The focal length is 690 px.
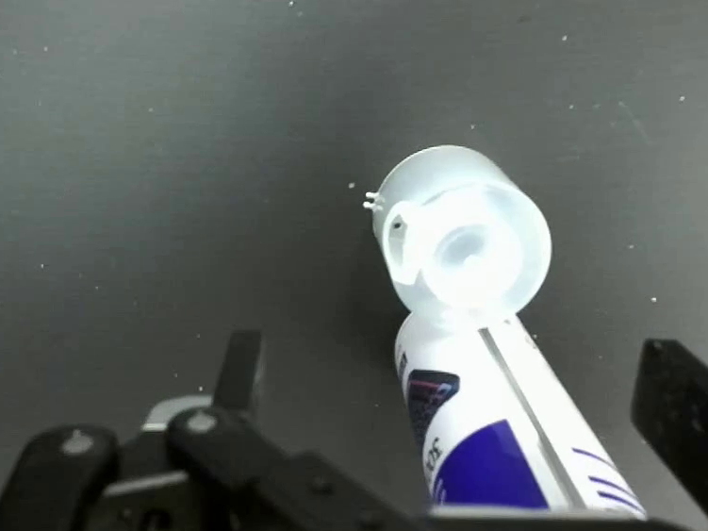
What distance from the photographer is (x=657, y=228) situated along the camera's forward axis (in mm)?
313

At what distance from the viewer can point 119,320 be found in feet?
1.008

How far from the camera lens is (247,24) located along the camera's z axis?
10.35 inches

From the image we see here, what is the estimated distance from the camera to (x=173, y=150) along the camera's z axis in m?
0.279

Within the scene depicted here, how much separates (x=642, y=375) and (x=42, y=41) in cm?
23.5

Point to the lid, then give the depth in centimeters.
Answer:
(463,233), 25.0 centimeters

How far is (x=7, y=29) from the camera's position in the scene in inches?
10.07

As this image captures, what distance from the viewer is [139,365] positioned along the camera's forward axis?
0.317 meters

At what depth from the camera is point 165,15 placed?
25.9 cm

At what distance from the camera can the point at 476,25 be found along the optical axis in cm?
27.1

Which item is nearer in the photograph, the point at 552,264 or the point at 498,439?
the point at 498,439

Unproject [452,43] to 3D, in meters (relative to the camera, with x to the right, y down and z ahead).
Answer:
(0.038, -0.086, 0.273)

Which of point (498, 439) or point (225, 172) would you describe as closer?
point (498, 439)

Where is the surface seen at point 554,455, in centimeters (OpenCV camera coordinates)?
(5.9, 5.6, 20.7)

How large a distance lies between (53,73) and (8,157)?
40 millimetres

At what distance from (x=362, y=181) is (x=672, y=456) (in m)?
0.176

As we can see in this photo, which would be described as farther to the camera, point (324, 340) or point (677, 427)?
point (324, 340)
